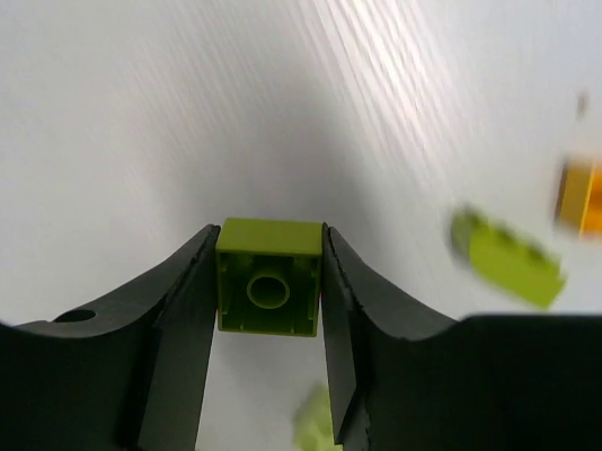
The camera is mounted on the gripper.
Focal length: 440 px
the curved green brick located at (508, 259) physical width (mm): 22
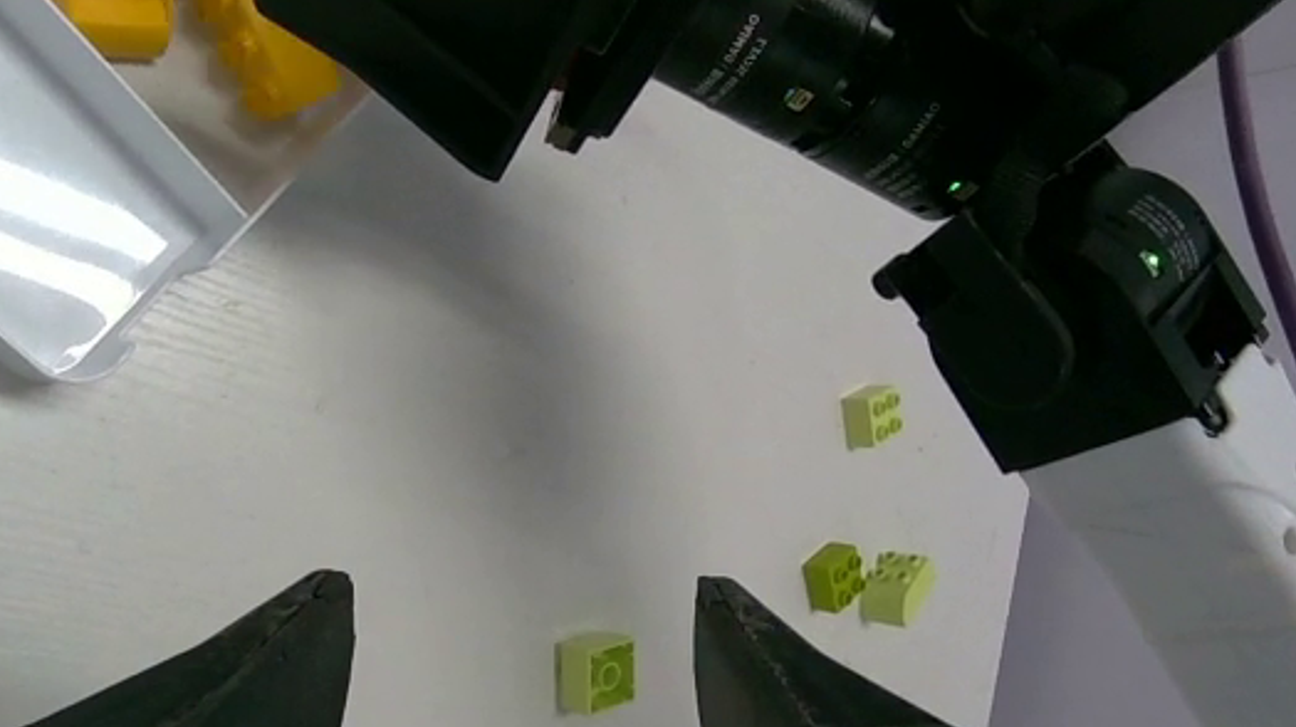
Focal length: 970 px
the green brick located at (592, 661) physical width (mm): 38
